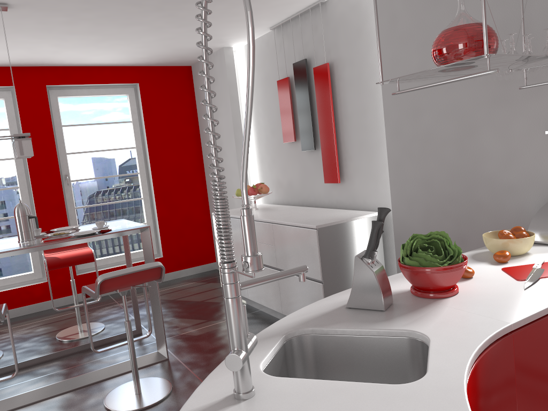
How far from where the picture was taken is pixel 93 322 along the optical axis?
4494mm

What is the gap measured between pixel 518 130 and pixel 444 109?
0.48 meters

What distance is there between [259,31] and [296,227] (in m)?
2.19

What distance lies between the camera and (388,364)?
1.37 metres

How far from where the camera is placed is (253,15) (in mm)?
4069

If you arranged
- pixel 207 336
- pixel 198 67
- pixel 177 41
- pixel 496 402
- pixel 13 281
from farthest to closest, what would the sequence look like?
pixel 198 67, pixel 13 281, pixel 177 41, pixel 207 336, pixel 496 402

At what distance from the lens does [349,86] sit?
12.5 ft

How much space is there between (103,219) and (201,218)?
119cm

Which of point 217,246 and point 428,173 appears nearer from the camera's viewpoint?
point 428,173

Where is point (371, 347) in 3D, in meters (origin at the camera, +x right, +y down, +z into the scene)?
(0.28, 0.41, 1.38)

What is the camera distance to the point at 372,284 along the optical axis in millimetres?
1510

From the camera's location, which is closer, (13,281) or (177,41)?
(177,41)

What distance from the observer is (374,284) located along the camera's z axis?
1.51 meters

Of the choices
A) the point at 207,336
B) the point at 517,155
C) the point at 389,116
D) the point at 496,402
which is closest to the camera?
the point at 496,402

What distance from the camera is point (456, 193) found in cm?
284

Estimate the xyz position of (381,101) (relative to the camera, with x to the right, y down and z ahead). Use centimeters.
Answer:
(80, -77, 353)

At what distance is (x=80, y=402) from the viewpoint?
9.78 feet

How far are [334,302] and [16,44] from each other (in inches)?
155

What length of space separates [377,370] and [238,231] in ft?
10.1

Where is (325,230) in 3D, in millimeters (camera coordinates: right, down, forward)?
(366, 180, 3362)

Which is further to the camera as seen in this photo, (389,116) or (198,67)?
(198,67)

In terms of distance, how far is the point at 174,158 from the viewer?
5852 millimetres

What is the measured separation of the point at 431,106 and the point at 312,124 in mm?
1469
